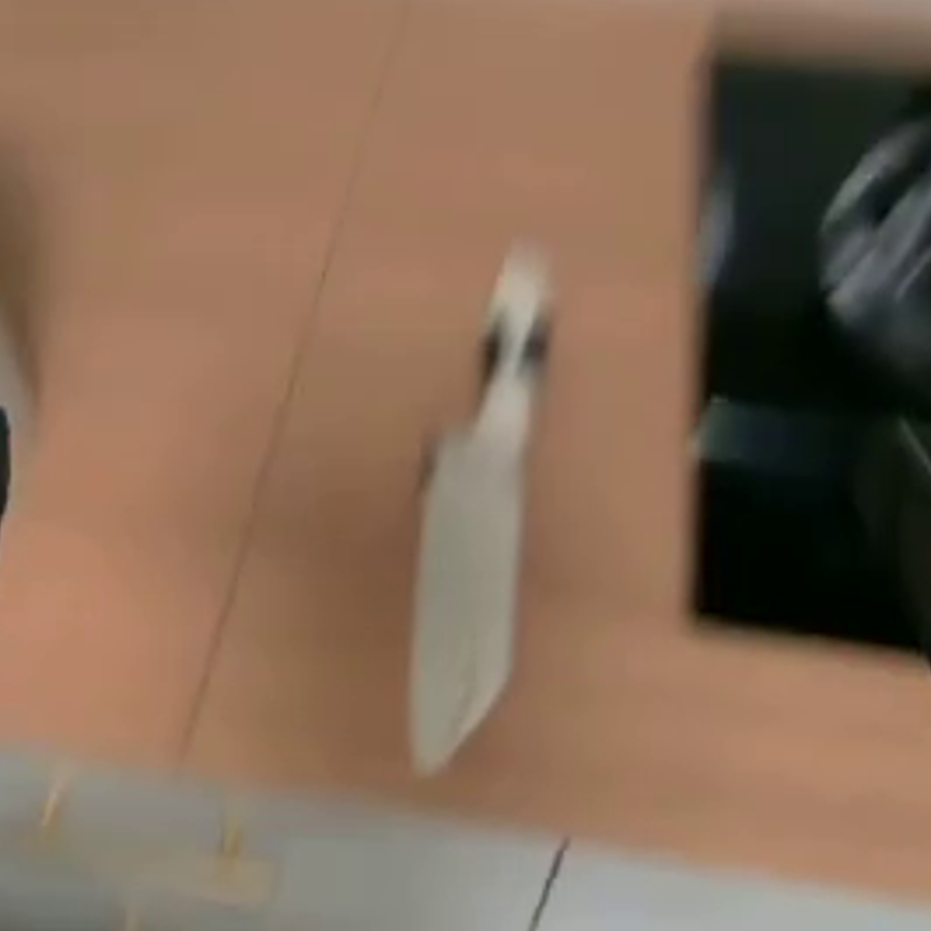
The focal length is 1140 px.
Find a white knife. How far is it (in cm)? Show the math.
Pixel: (477, 474)
Edges: (426, 505), (524, 516)
Apparent size = sqrt((524 - 426)**2 + (516 - 505)**2) = 99 px
Actual size ~ 4.1 cm
Distance from the camera = focal length * actual size / apparent size = 1140 * 4.1 / 99 = 47.2 cm
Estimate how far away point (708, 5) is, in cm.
69.5
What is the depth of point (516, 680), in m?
0.45
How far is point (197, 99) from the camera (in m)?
0.66
